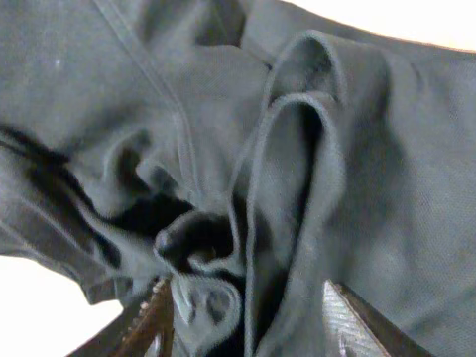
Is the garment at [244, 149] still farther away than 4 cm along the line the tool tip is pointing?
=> Yes
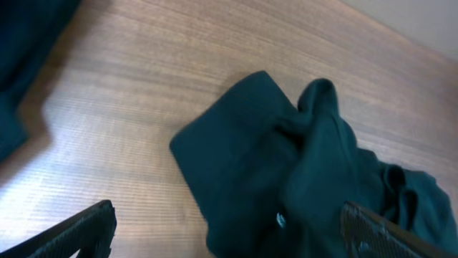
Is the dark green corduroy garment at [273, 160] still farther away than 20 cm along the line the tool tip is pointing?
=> No
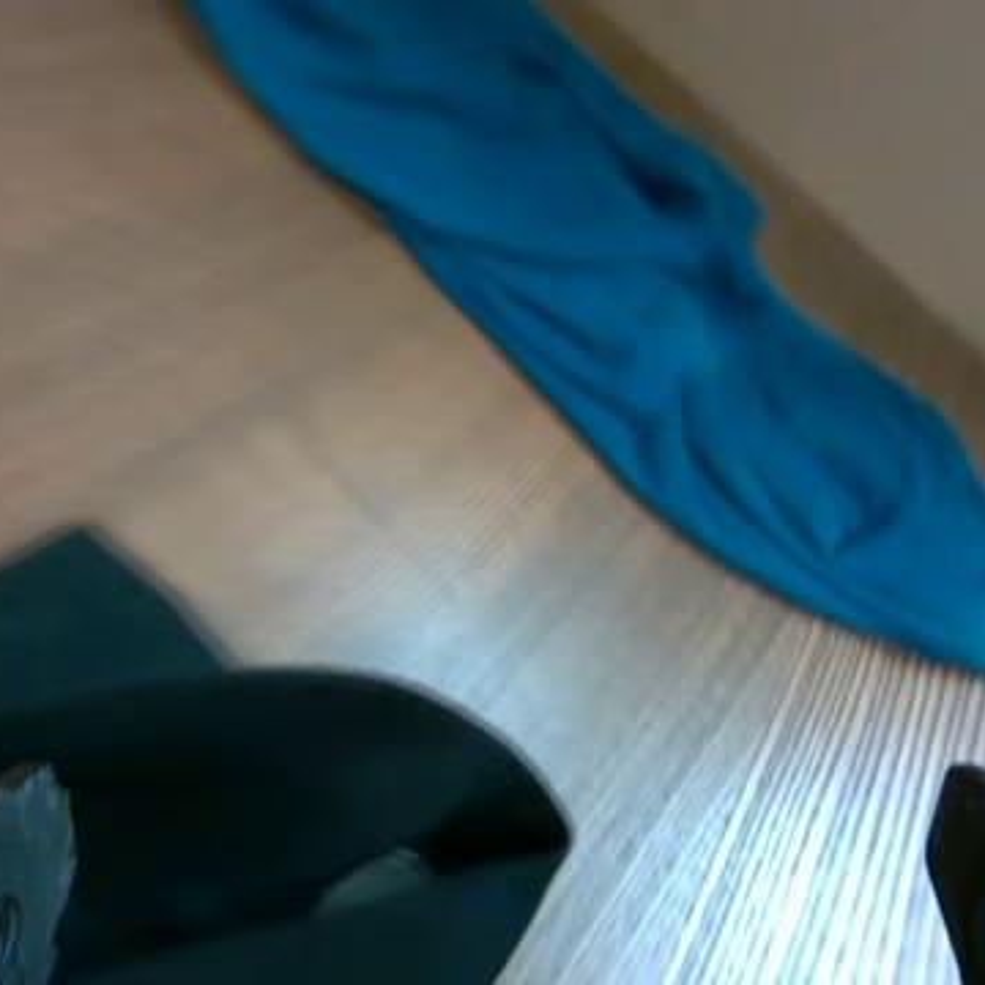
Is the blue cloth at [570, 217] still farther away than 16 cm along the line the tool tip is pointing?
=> Yes
